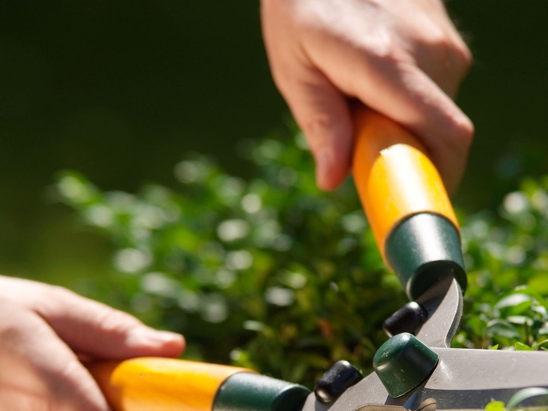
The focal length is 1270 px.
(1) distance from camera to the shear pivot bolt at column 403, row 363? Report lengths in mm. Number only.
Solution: 595
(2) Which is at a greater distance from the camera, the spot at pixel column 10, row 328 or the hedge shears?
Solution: spot at pixel column 10, row 328
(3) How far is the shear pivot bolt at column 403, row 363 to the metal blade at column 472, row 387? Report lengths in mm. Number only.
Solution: 36
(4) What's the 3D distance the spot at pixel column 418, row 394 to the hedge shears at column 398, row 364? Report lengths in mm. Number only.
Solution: 17
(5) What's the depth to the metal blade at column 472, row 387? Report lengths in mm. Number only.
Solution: 578
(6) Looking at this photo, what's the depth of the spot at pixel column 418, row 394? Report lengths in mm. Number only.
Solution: 597
